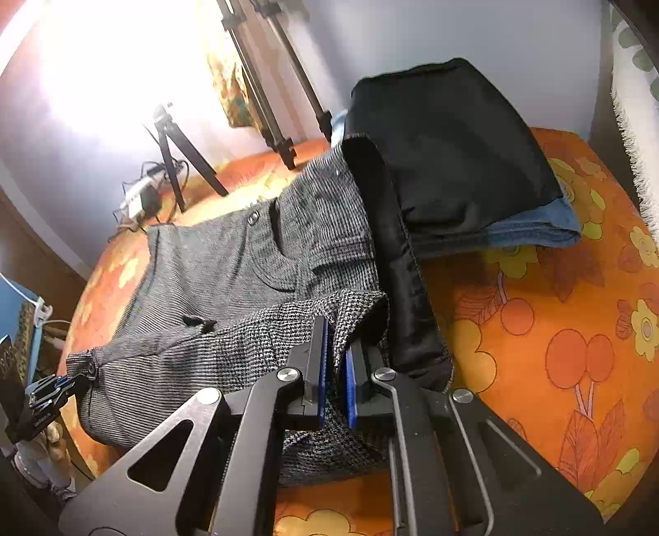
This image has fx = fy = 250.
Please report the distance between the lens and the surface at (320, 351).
9.4 cm
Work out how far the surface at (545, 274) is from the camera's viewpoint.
16.7 cm
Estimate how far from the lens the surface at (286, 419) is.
6.5 cm
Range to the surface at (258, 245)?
26.5 cm
